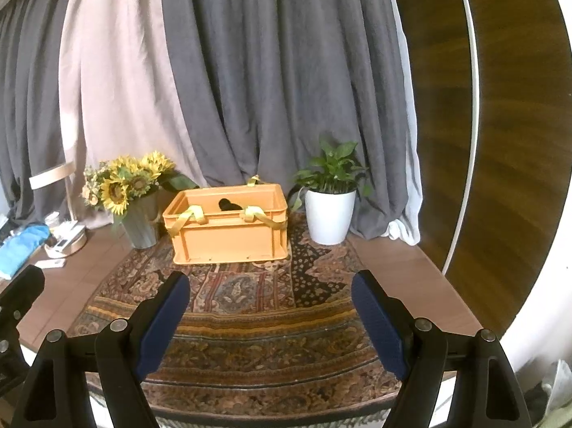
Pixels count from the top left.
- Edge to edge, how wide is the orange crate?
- Around 28.8 centimeters across.
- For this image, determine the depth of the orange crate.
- Somewhere near 57.9 centimeters.
